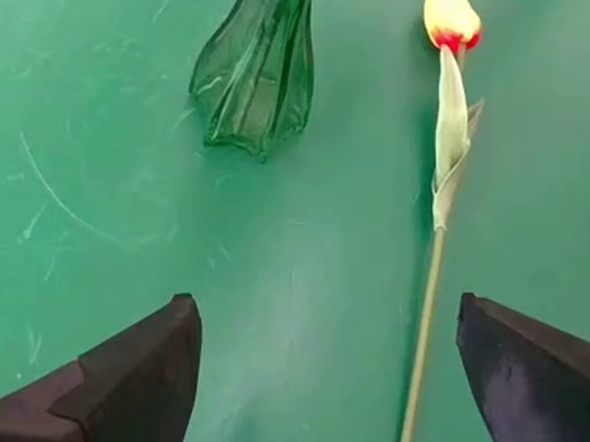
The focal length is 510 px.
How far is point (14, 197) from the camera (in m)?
0.242
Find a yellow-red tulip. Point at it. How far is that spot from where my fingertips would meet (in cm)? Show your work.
Where the fingertips would meet: pixel (335, 317), depth ≈ 11.0 cm
Yellow-red tulip: pixel (450, 18), depth ≈ 30.8 cm
Ahead = object depth - fingertip depth = 30.8 - 11.0 = 19.8 cm
Right of the fingertips ≈ 8.9 cm
Down from the fingertips ≈ -14.7 cm
Total distance = sqrt(ahead^2 + right^2 + down^2) = sqrt(19.8^2 + 8.9^2 + (-14.7)^2) = 26.2 cm
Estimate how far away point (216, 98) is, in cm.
25.3
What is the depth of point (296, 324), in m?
0.251
